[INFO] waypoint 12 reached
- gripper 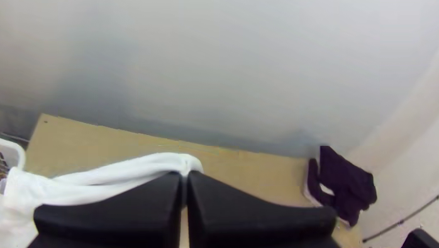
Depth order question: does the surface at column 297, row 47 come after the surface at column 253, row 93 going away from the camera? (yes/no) No.
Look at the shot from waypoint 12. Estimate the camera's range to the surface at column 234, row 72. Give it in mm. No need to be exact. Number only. 630
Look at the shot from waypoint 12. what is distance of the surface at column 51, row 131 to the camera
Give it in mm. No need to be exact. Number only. 457
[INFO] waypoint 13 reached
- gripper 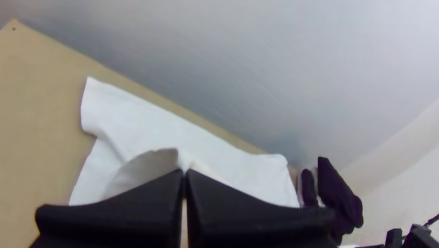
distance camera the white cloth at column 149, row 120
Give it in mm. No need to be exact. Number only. 392
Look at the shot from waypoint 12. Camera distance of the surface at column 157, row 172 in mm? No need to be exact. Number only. 118
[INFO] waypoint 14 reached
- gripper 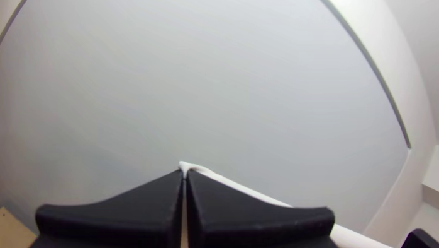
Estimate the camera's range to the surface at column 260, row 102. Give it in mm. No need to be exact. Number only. 637
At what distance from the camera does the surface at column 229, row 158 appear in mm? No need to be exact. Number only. 639
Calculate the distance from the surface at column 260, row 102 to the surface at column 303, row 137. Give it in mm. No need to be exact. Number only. 197
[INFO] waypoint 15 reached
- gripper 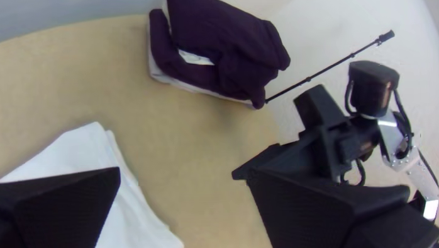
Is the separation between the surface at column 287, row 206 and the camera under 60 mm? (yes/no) No.
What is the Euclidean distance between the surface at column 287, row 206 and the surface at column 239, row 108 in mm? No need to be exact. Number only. 485
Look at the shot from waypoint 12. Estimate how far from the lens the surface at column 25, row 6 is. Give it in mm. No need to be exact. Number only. 337
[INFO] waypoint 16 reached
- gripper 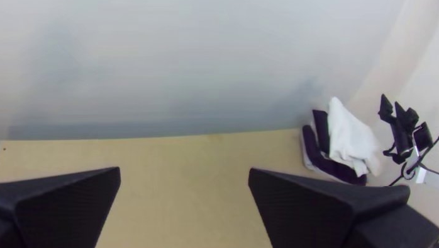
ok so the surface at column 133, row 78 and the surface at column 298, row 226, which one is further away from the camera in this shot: surface at column 133, row 78
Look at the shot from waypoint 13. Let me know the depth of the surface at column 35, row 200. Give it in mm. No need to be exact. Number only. 183
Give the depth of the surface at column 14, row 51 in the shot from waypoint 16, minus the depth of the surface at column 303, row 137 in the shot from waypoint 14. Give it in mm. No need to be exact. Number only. -364
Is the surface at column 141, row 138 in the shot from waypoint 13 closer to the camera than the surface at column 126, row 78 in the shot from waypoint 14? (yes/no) Yes.
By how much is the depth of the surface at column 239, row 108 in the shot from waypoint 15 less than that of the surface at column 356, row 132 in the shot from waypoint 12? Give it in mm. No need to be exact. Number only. 418
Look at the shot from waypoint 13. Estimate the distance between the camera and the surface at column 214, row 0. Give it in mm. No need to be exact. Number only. 422
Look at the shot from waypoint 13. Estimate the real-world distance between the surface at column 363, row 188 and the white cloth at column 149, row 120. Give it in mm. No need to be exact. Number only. 1832
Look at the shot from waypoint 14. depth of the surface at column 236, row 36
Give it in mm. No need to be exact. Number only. 601
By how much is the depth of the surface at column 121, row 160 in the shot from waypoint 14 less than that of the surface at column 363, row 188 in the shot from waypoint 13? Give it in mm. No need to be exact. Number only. 902
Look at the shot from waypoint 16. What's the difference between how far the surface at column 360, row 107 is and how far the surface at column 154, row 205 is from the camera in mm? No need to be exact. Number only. 776
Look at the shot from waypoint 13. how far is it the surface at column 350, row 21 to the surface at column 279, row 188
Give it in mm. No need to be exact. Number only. 494
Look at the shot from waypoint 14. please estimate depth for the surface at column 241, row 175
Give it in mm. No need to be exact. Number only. 654
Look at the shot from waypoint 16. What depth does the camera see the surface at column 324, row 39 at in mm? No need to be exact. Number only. 665
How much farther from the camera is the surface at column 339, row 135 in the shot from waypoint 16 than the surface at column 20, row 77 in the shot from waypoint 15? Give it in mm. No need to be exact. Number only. 402
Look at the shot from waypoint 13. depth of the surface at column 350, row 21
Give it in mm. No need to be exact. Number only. 463
